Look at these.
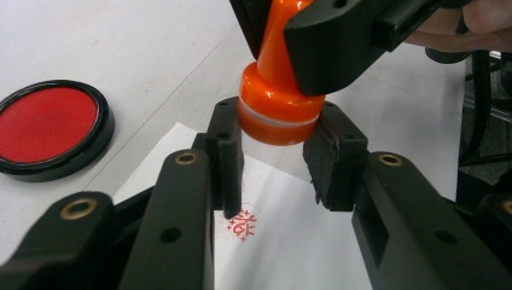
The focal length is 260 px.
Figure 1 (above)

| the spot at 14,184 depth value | 0.148m |
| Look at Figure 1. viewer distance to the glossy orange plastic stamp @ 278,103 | 0.073m |
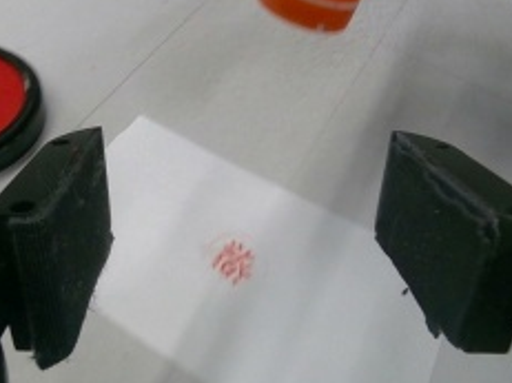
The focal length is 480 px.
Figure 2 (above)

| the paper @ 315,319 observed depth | 0.175m |
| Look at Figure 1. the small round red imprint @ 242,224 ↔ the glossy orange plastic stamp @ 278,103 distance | 0.092m |
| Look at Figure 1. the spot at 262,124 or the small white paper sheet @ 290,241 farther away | the small white paper sheet @ 290,241 |
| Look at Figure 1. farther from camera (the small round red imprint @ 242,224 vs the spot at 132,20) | the spot at 132,20 |
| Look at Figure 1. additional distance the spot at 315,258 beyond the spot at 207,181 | 0.075m |
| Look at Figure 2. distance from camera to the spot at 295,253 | 0.189m |
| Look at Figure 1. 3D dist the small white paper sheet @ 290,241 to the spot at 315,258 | 0.016m |
